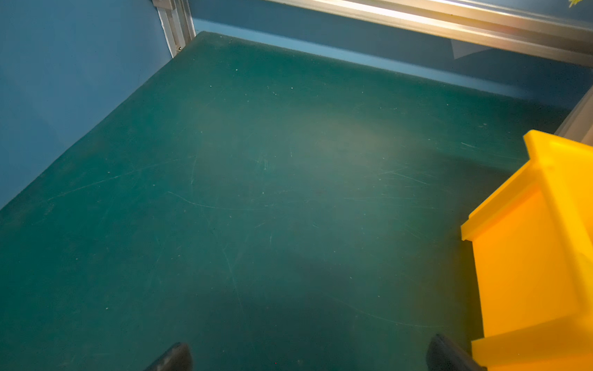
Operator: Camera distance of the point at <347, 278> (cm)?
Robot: About 16.4 cm
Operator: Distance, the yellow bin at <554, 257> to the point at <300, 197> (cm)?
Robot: About 16.1 cm
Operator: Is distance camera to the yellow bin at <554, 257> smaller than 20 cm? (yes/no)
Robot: Yes
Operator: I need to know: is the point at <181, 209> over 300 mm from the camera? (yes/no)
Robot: No
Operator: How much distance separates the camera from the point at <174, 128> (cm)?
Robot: About 25.1 cm
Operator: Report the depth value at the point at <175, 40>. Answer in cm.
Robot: About 37.9 cm
